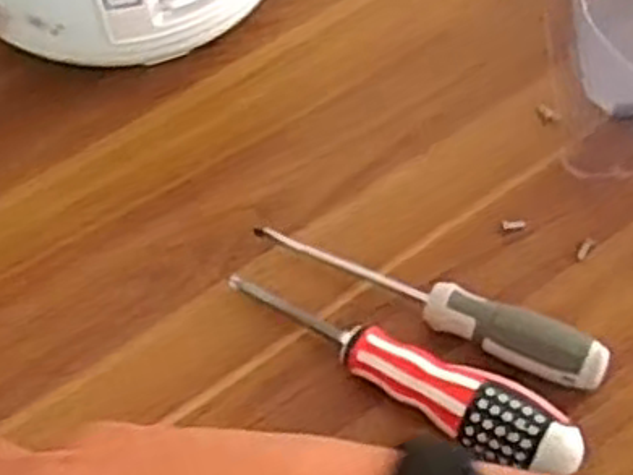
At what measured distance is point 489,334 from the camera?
1.547ft

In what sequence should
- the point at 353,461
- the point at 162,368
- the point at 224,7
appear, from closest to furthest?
the point at 353,461 < the point at 162,368 < the point at 224,7

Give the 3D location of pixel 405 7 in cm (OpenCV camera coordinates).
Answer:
(5.5, -14.1, 61.7)

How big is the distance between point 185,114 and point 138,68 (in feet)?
0.153

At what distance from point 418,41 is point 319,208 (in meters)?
0.136

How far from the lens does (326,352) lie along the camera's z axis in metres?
0.490

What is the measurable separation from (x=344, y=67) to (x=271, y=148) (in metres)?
0.071

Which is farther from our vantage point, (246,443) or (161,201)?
(161,201)

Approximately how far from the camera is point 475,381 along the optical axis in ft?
1.457

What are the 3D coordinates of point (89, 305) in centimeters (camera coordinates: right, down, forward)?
(-11.7, 3.5, 51.0)

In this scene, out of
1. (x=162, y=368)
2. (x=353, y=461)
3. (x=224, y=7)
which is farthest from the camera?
(x=224, y=7)

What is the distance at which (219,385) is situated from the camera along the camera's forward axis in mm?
492

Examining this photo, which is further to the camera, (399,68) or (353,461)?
(399,68)

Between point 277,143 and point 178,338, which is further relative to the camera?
point 277,143

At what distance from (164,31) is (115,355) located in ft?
0.587

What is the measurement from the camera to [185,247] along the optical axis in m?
0.526

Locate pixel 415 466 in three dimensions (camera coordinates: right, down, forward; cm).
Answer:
(3.1, 7.1, 30.6)

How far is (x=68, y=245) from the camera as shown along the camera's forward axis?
53.1cm

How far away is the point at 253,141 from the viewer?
56.3cm

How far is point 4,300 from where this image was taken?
513 mm

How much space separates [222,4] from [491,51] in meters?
0.162

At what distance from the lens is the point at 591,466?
466 millimetres

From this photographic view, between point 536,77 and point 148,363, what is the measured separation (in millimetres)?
276
